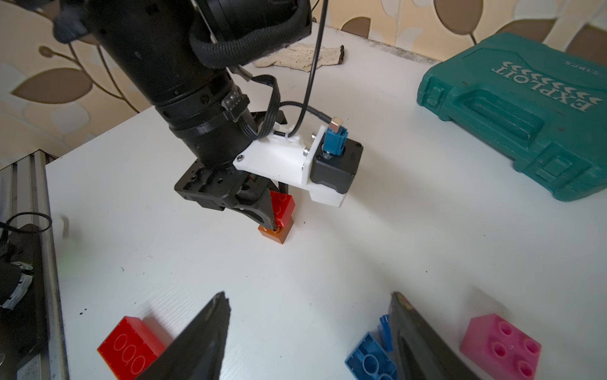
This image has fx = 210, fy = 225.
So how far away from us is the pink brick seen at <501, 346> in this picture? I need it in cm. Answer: About 16.1cm
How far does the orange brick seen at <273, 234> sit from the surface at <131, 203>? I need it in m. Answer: About 0.250m
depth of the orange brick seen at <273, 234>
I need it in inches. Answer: About 10.0in
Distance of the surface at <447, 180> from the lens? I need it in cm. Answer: About 28.3cm
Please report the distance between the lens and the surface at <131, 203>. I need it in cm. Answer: About 33.2cm
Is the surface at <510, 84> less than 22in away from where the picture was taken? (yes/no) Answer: Yes
